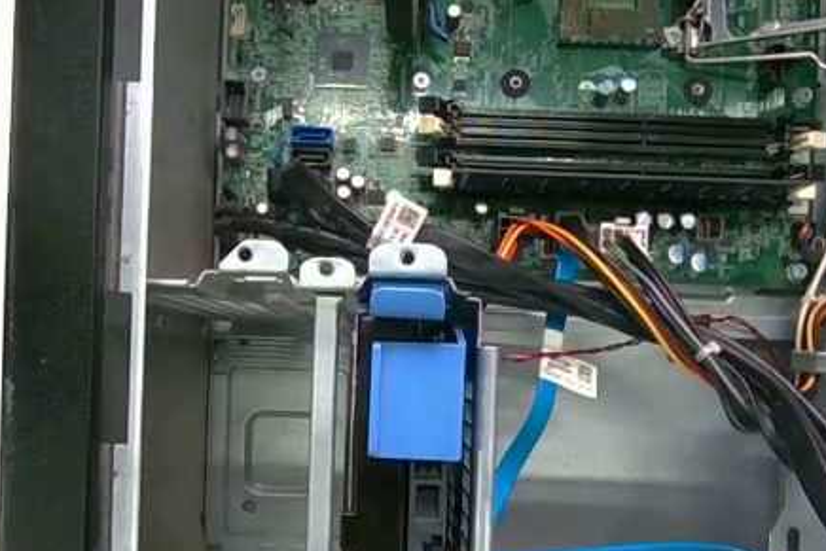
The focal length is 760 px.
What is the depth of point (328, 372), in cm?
17.1
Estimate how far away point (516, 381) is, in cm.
32.5
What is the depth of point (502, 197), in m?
0.30
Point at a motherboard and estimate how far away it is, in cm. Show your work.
Pixel: (485, 65)
Edge pixels: (224, 82), (819, 99)
Size in the image = √((819 - 224)² + (99 - 82)²) = 595 px
Actual size ≈ 24.3 cm
Depth = focal length · actual size / size in the image = 760 · 24.3 / 595 = 31.0 cm
